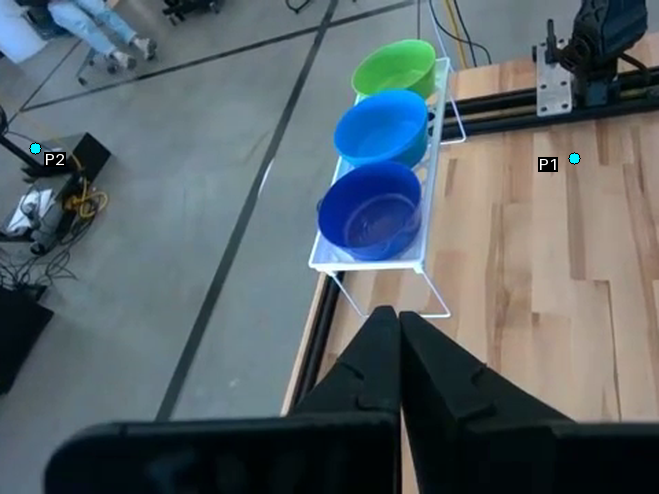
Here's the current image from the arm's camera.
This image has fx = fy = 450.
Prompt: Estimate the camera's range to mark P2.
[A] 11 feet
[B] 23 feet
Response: A

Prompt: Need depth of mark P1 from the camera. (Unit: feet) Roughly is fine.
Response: 2 feet

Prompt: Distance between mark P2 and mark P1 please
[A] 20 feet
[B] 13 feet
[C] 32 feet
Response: B

